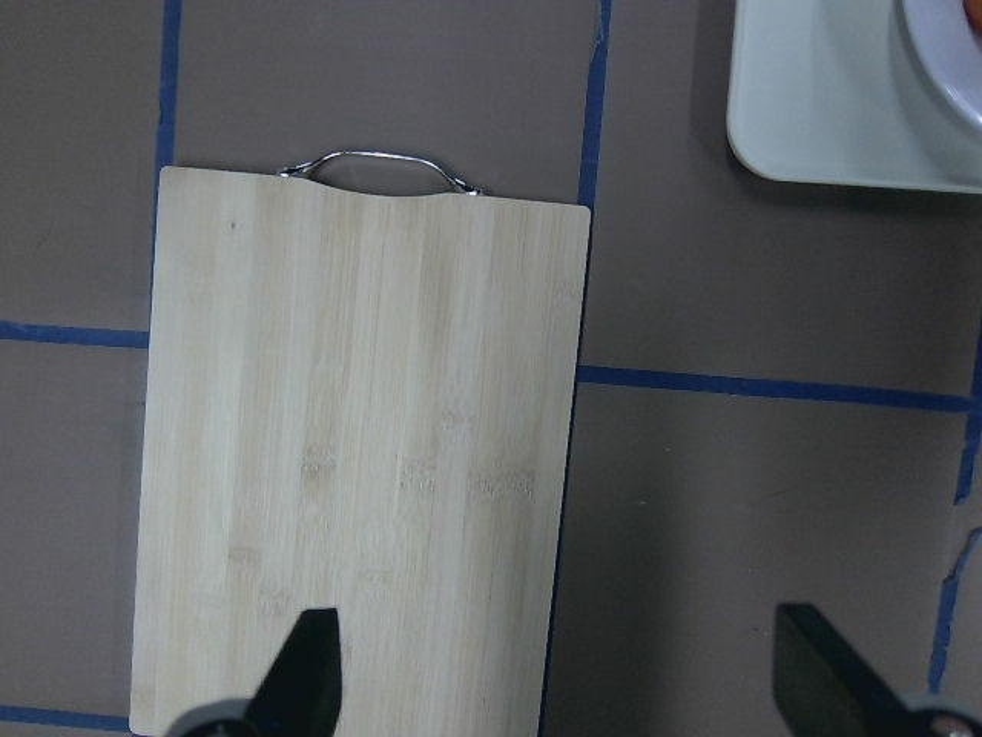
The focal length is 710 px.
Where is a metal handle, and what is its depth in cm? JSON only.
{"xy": [309, 168], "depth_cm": 39.8}
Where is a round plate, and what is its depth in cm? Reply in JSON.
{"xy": [945, 42], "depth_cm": 38.6}
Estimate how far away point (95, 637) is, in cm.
42.4
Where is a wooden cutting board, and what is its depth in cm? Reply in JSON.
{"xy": [359, 380], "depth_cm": 40.1}
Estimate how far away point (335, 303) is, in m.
0.40
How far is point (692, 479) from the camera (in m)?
0.41
